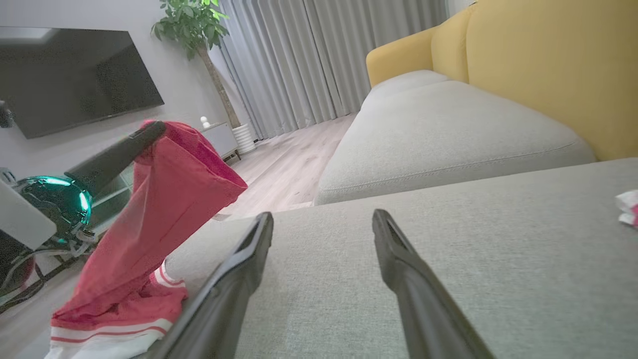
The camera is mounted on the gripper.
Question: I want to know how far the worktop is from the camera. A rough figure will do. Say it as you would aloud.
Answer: not found

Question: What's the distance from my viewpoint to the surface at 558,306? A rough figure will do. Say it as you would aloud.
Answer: fifteen centimetres

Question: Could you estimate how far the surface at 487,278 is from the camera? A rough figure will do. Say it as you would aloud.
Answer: nineteen centimetres

